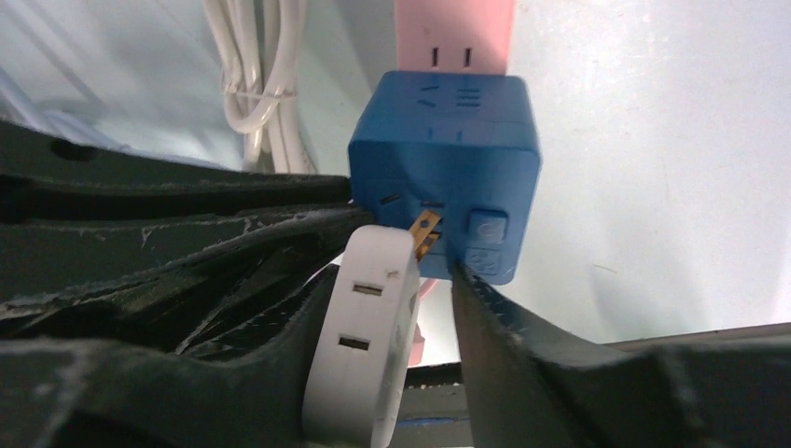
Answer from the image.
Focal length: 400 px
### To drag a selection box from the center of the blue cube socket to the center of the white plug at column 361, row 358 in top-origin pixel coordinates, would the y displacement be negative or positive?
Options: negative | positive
positive

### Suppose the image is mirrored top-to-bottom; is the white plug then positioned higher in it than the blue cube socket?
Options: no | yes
yes

